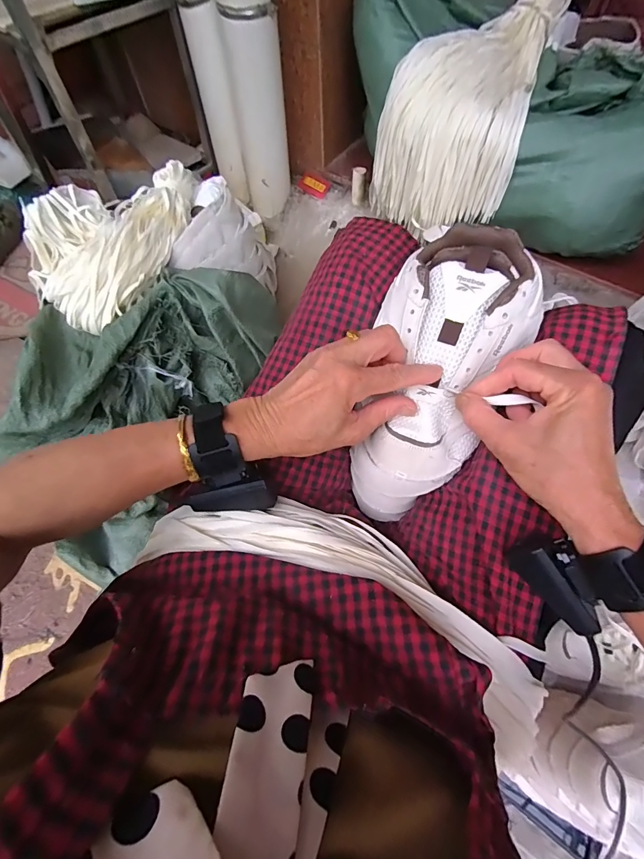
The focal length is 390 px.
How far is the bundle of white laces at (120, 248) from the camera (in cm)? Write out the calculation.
Edge pixels: (24, 216), (191, 216)
Real size ~ 30.0 cm
Apparent size = 191 - 24 = 167 px
Depth = focal length * real size / apparent size = 390 * 30.0 / 167 = 70.1 cm
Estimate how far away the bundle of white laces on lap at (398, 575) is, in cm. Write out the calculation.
Edge pixels: (165, 515), (538, 727)
Real size ~ 35.5 cm
Apparent size = sqrt((538 - 165)**2 + (727 - 515)**2) = 429 px
Depth = focal length * real size / apparent size = 390 * 35.5 / 429 = 32.3 cm
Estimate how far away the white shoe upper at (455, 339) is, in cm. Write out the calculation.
Edge pixels: (511, 230), (360, 509)
Real size ~ 28.0 cm
Apparent size = sqrt((511 - 360)**2 + (509 - 230)**2) = 317 px
Depth = focal length * real size / apparent size = 390 * 28.0 / 317 = 34.4 cm
